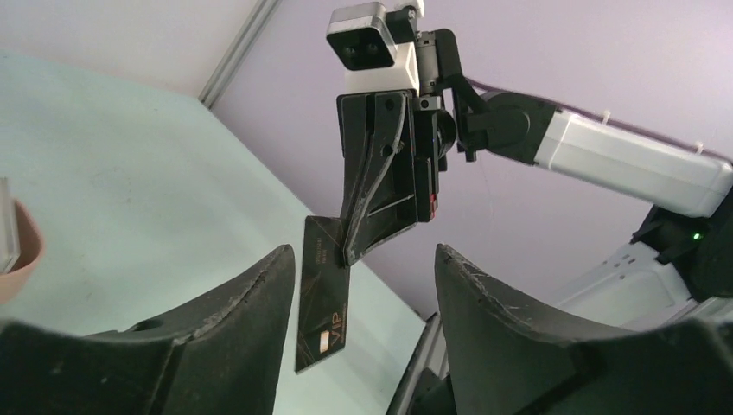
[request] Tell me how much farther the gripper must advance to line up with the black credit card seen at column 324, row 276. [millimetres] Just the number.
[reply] 26
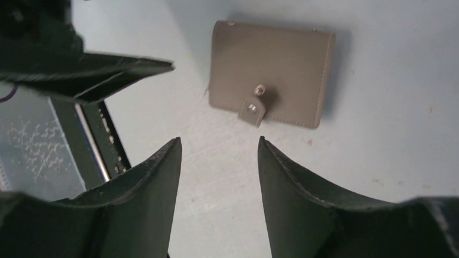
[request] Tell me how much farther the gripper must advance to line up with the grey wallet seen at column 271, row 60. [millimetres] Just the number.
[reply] 86
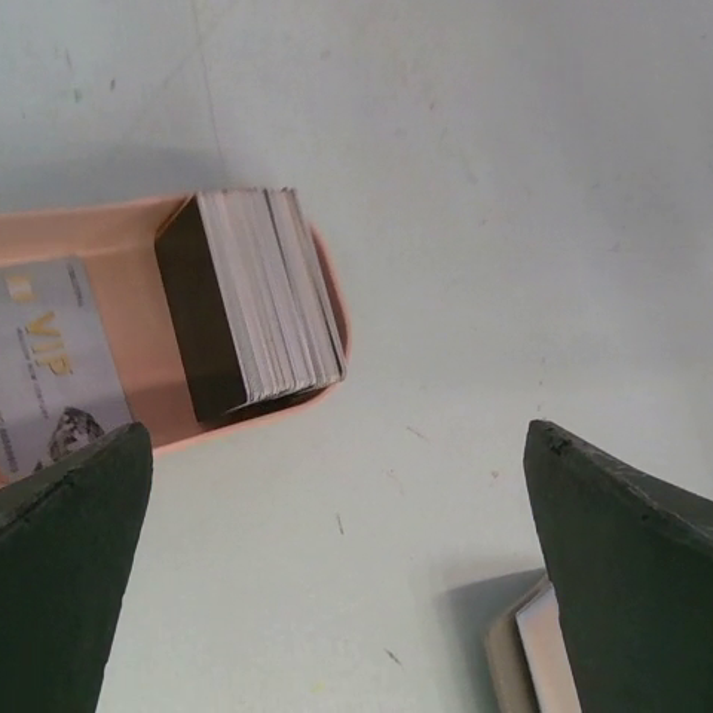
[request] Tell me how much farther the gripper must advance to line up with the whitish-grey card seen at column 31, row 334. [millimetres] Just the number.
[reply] 94
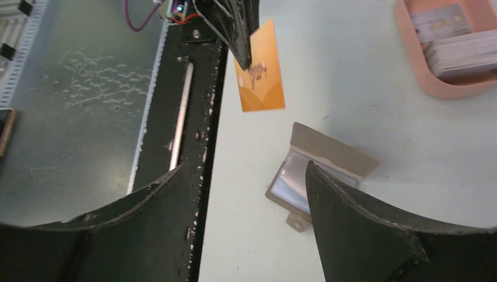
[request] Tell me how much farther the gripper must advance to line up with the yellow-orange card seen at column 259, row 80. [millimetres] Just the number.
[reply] 66
